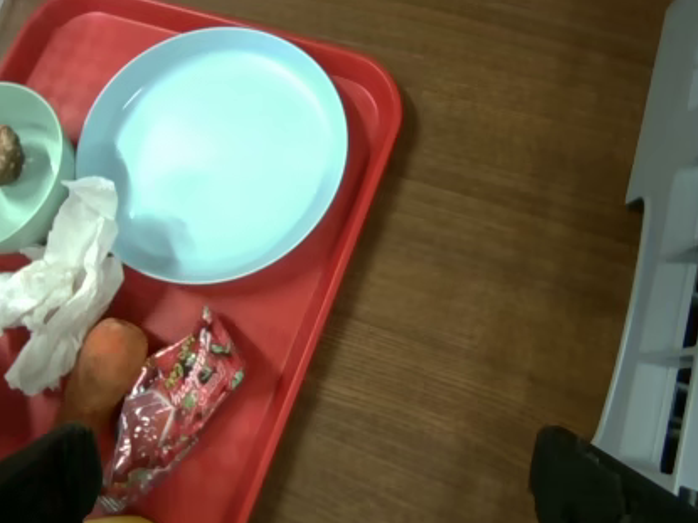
Q1. Please verify whether the lens is less than 900 mm from the surface at column 285, row 185.
A1. Yes

Q2. What's the distance from my viewpoint to the surface at column 475, row 221? (in mm) Roughly is fine.
A2. 356 mm

Q3. I'd like to know the distance between the surface at column 285, row 185 and the surface at column 655, row 461. (in mm) Roughly is fine.
A3. 252 mm

Q4. Depth of the surface at column 626, row 19 from the viewer? (in mm) Roughly is fine.
A4. 387 mm

